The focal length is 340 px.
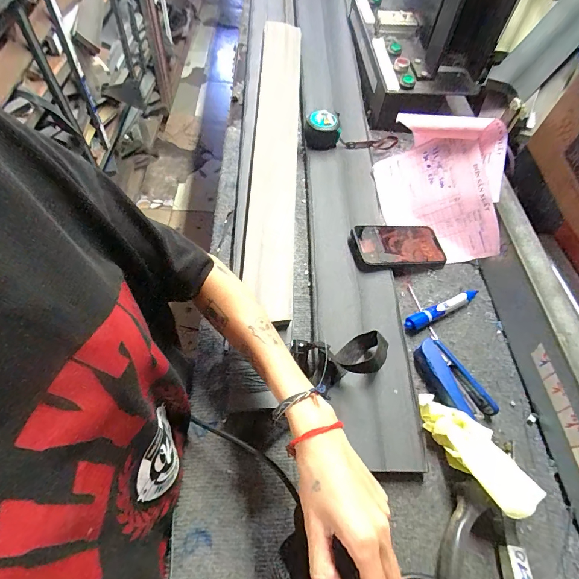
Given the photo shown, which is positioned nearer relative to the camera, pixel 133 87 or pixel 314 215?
pixel 314 215

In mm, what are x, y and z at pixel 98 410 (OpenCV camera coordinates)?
(-120, 76, 216)

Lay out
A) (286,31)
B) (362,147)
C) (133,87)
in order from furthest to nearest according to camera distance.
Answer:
(133,87) > (286,31) > (362,147)

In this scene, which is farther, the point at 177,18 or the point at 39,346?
the point at 177,18

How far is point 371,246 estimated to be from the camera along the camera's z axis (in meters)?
0.499

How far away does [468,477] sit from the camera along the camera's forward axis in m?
0.357

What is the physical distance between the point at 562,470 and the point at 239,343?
1.251 ft

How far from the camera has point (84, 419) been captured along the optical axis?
209 mm

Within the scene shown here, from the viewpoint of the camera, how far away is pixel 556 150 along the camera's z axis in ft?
1.689

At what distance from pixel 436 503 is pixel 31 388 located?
387 mm

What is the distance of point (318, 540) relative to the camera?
0.246 meters

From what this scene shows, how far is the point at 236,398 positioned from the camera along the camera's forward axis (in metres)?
0.393

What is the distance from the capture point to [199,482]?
360 millimetres

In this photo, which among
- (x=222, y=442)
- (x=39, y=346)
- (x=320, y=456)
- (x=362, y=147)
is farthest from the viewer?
(x=362, y=147)

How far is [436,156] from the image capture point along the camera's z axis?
52.5 cm

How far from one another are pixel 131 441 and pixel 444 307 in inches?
15.85

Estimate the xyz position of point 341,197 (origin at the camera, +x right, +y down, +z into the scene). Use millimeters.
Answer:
(85, -152, 569)

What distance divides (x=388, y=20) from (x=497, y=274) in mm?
629

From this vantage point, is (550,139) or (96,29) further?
(96,29)

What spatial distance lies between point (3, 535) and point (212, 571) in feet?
0.746

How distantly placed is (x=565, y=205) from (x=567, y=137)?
9.8cm

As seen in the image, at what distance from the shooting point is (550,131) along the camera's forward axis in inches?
20.69

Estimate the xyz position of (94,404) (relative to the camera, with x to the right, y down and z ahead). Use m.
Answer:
(-0.121, 0.071, 0.214)
